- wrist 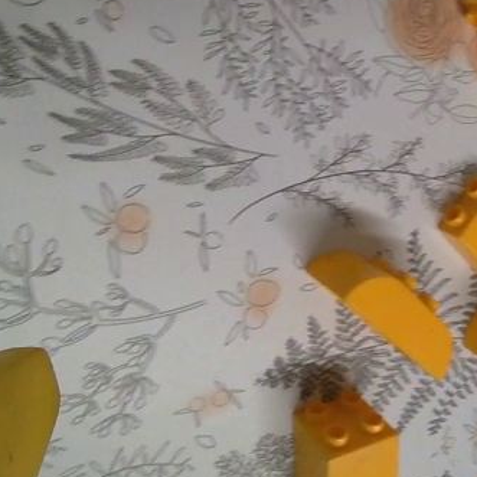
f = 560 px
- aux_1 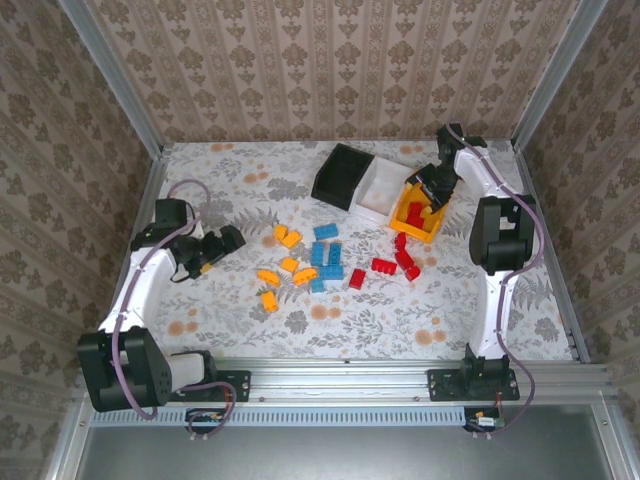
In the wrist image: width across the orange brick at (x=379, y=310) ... 2.3 centimeters
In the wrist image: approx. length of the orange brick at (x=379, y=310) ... 6.3 centimeters
